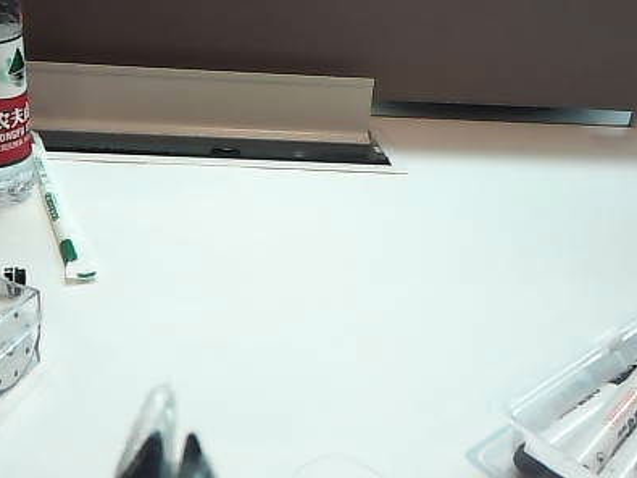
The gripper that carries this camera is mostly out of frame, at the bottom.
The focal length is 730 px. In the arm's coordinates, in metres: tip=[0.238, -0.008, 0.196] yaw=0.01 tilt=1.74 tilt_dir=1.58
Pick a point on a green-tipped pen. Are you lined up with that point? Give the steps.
Green-tipped pen: at (58, 217)
Going straight down, the gripper lands: below the image
Gap right in the image ≈ -0.116 m
Gap up in the image ≈ 0.396 m
Image right, in the arm's axes = (cos(yaw), sin(yaw)) = (cos(0.01), sin(0.01)) = (1.000, 0.010)
Image up, in the arm's axes = (-sin(yaw), cos(yaw)) = (-0.010, 1.000)
Move = gap right * image right + gap up * image up = -0.116 * (1.000, 0.010) + 0.396 * (-0.010, 1.000) = (-0.120, 0.395) m
Goal = tip + move = (0.238, -0.008) + (-0.120, 0.395) = (0.118, 0.387) m
Length of the move = sqrt((-0.120)^2 + 0.395^2) = 0.413 m
Lined up (within 0.02 m)? 0.413 >= 0.02, so no
